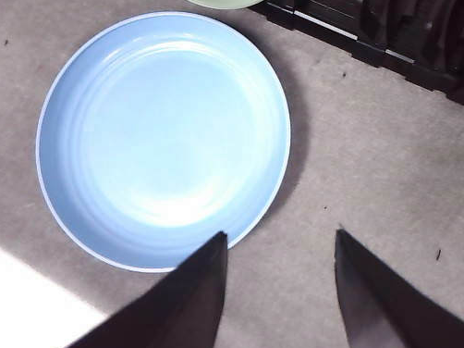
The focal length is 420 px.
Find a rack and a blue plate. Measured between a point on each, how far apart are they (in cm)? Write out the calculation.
Rack: pixel (411, 7), depth ≈ 32.3 cm
Blue plate: pixel (161, 137), depth ≈ 34.2 cm
Offset across the image ≈ 22.3 cm
Depth offset = 34.2 - 32.3 = 1.9 cm
Total distance = √(offset across the image² + depth offset²) = √(22.3² + 1.9²) = 22.4 cm
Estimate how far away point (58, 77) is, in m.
0.333
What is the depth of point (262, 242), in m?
0.323
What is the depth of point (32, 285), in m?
0.338
